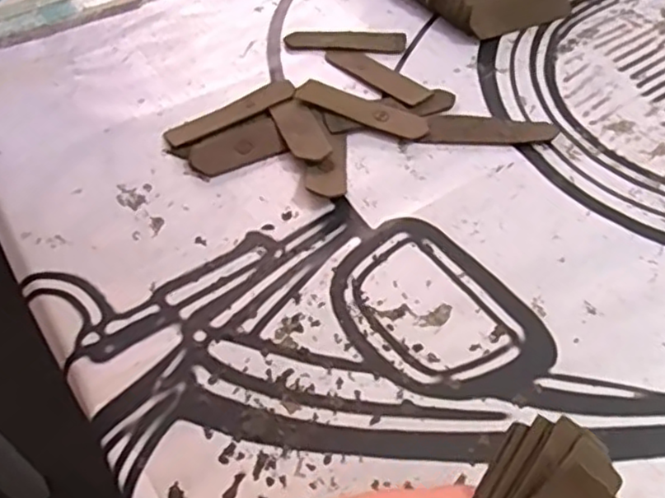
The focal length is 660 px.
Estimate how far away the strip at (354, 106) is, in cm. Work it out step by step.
Edge pixels: (297, 88), (428, 133)
Real span: about 10.4 cm
Apparent span = sqrt((428 - 297)^2 + (133 - 88)^2) = 139 px
Depth = focal length * real span / apparent span = 660 * 10.4 / 139 = 49.4 cm
